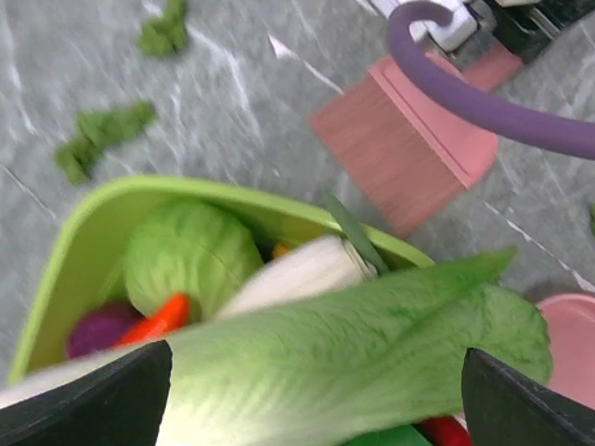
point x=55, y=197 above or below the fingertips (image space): Above.
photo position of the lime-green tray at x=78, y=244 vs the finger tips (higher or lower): Higher.
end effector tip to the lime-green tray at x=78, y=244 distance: 26.0 cm.
